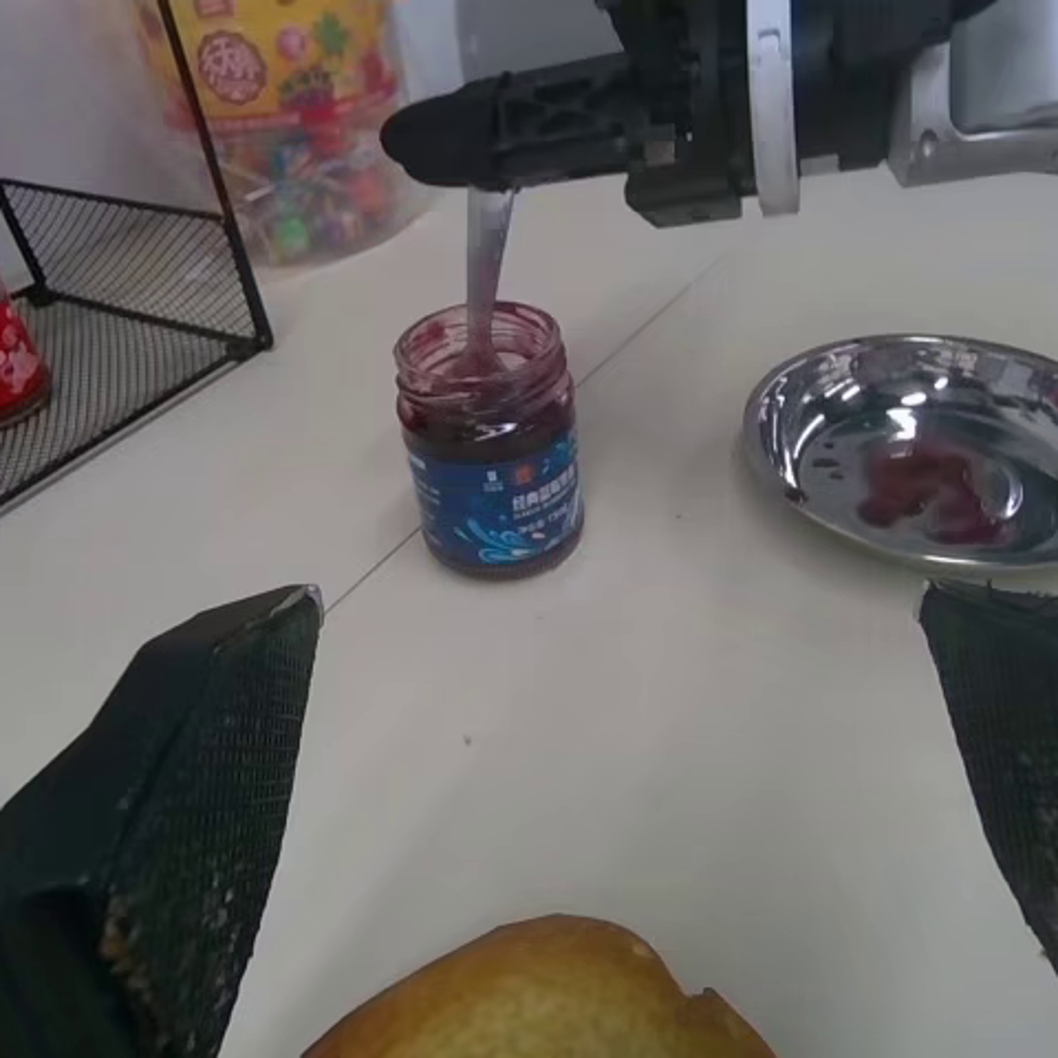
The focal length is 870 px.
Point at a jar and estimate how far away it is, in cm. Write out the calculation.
Pixel: (490, 439)
Edge pixels: (408, 450), (575, 433)
Apparent size = √((575 − 408)² + (450 − 433)²) = 168 px
True size ≈ 5.2 cm
Distance = focal length × true size ÷ apparent size = 870 × 5.2 ÷ 168 = 26.9 cm
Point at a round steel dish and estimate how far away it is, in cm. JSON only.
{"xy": [951, 452], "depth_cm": 32.4}
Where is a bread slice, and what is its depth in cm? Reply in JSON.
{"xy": [558, 986], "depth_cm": 17.7}
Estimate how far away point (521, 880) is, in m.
0.22
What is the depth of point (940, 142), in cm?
20.2
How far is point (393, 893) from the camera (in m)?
0.22
